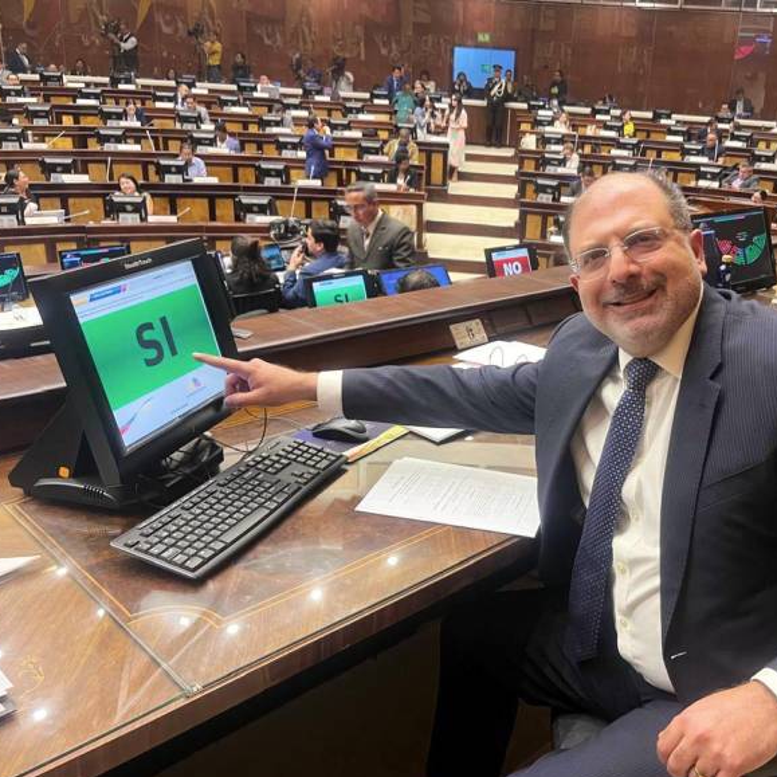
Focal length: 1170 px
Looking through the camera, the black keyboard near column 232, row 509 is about 5 ft away.
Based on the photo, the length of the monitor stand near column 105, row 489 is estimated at 1 ft.
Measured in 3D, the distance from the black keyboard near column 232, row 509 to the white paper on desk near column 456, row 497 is 1 ft.
